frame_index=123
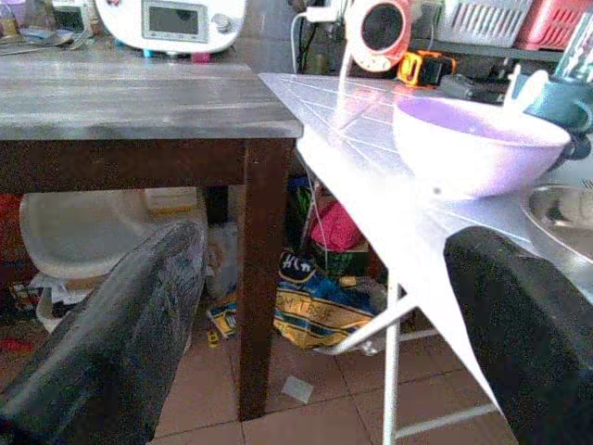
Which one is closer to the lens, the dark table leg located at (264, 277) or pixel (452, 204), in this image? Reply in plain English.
Pixel (452, 204) is the nearer one.
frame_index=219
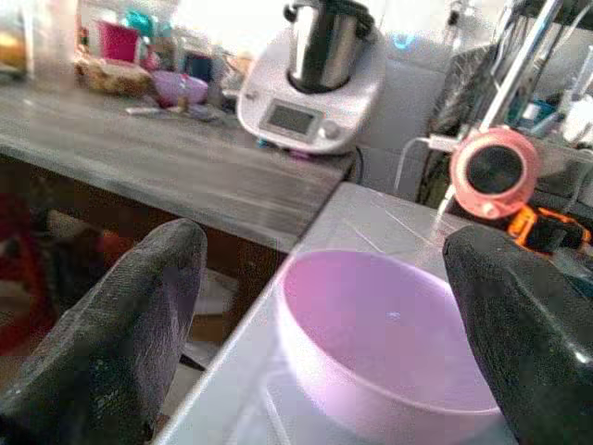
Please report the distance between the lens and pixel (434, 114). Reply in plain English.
About 0.865 m.
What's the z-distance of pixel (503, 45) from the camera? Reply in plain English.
The depth is 0.783 m.
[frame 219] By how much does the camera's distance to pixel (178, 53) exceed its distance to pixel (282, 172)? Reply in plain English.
My estimate is 0.403 m.
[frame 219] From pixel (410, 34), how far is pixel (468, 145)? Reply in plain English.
Approximately 0.429 m.
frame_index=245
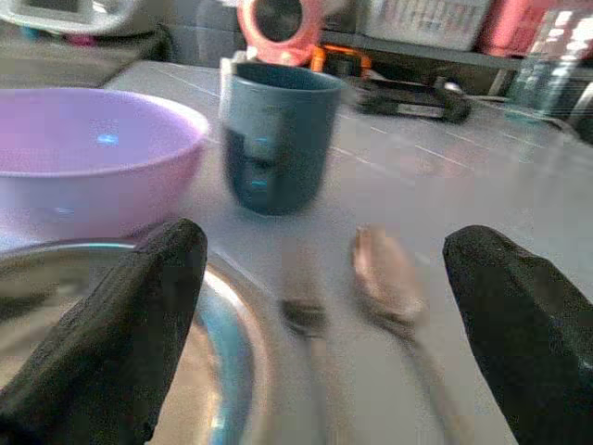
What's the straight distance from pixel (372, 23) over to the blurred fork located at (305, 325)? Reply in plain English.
approx 0.630 m
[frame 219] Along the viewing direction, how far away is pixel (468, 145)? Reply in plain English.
Somewhere near 0.629 m.
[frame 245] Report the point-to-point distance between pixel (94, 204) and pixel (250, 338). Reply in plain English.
Roughly 0.099 m in a straight line.
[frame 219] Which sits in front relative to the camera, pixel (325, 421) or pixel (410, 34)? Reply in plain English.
Looks like pixel (325, 421).
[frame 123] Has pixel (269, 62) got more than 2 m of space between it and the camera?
nope
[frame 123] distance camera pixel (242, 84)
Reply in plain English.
The camera is 0.616 m from pixel (242, 84).
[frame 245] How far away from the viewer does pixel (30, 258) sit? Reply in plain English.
0.165 m from the camera.
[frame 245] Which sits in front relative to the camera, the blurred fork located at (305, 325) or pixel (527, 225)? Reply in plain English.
The blurred fork located at (305, 325) is closer.
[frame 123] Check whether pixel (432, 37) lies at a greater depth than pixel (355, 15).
yep
